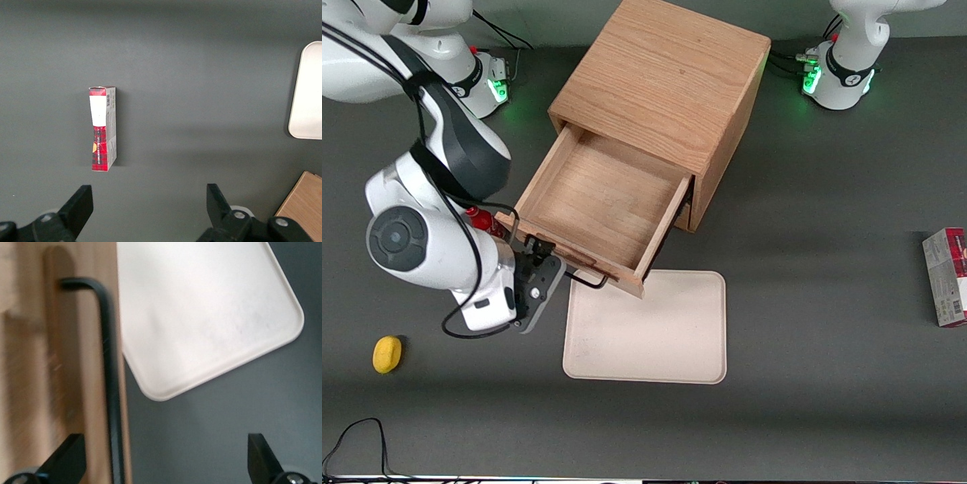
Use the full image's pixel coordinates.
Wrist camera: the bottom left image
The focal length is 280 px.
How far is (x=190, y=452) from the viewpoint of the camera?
0.46 meters

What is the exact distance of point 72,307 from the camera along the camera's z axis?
0.17 metres

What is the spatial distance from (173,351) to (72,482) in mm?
328

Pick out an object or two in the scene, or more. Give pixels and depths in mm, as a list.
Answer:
- handle (109,373): 166 mm

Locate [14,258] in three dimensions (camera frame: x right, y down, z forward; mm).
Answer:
(-70, -50, 134)

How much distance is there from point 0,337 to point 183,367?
331 mm

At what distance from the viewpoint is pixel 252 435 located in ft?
0.44

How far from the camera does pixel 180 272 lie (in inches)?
16.83

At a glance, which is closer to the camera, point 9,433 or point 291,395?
point 9,433

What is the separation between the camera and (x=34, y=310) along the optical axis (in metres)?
0.15

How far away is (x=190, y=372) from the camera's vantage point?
44.3 cm

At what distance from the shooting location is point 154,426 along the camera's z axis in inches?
18.55

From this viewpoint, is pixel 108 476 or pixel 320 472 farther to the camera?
pixel 320 472

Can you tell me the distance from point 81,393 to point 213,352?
11.20 inches

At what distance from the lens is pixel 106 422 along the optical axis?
0.18 meters

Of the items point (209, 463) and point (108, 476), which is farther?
point (209, 463)

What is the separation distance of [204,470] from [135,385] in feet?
0.58

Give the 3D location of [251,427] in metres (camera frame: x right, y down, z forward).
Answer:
(0.141, 0.100, 0.430)
